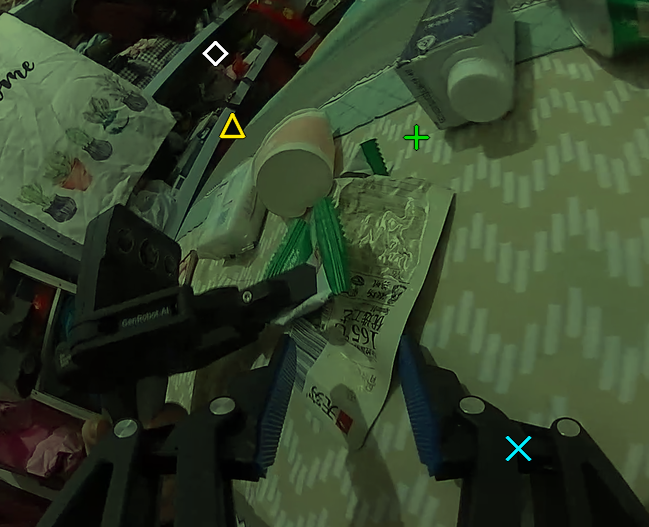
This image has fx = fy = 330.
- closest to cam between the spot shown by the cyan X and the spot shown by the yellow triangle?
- The spot shown by the cyan X.
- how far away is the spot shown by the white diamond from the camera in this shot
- 151.6 cm.
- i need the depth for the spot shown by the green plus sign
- 18.1 cm.
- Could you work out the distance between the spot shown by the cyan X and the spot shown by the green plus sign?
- 17.1 cm.
